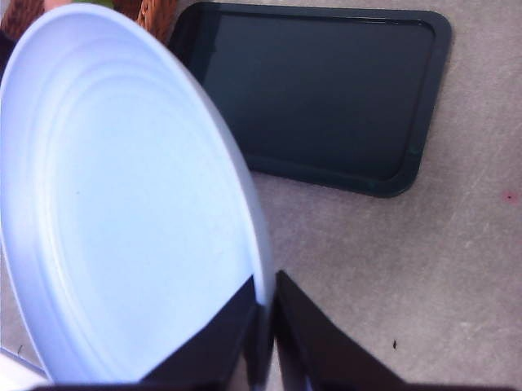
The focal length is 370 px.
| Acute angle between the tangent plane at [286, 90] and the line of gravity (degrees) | 88 degrees |
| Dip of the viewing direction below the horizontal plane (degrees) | 66 degrees |
